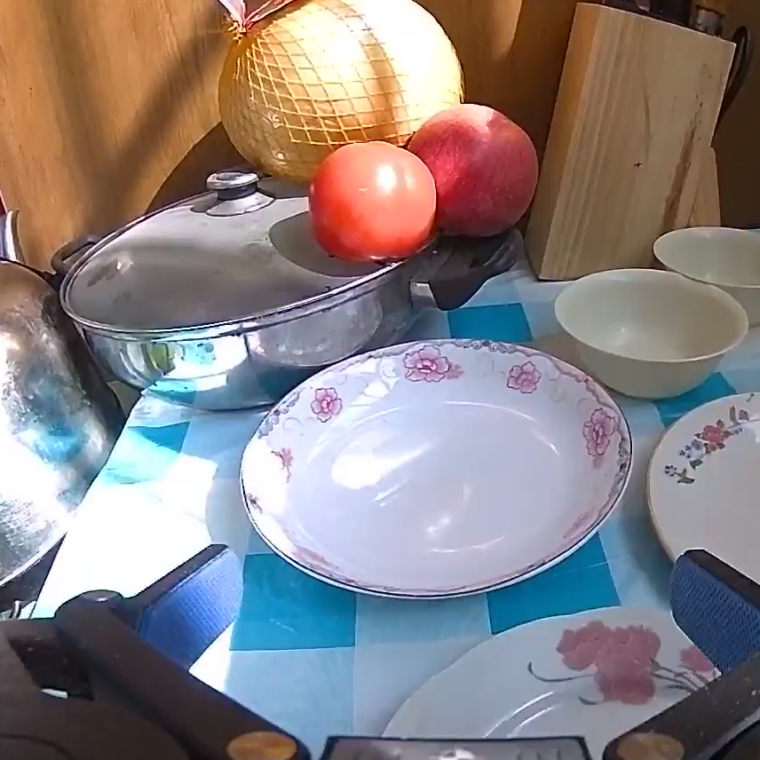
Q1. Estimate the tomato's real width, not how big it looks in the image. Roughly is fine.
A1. 7 centimetres

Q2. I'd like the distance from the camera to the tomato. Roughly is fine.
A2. 32 centimetres

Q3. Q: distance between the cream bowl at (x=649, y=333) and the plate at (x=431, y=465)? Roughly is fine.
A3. 18 centimetres

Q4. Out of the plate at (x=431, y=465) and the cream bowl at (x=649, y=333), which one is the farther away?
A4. The cream bowl

